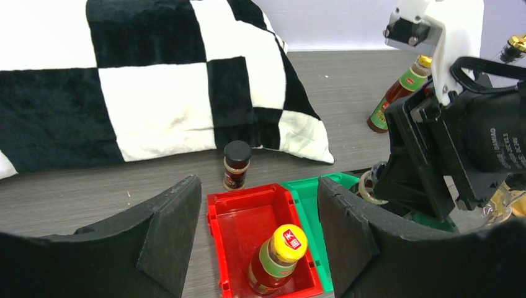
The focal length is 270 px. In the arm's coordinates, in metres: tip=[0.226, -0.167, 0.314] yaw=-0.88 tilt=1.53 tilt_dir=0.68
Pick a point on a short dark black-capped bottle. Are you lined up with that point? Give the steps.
Short dark black-capped bottle: pixel (238, 151)
Going straight down, the gripper lands at: (229, 276)
Offset right in the picture ≈ -0.001 m
Offset up in the picture ≈ 0.163 m
Picture right, in the arm's axes = (cos(yaw), sin(yaw)) = (cos(-0.88), sin(-0.88)) = (0.637, -0.771)
Picture up, in the arm's axes = (-sin(yaw), cos(yaw)) = (0.771, 0.637)
Move = offset right × picture right + offset up × picture up = -0.001 × (0.637, -0.771) + 0.163 × (0.771, 0.637) = (0.125, 0.105) m
Goal = tip + move = (0.226, -0.167) + (0.125, 0.105) = (0.351, -0.062) m
Distance to move = √(0.125² + 0.105²) = 0.163 m
Lined up (within 0.02 m)? 0.163 ≥ 0.02, so no
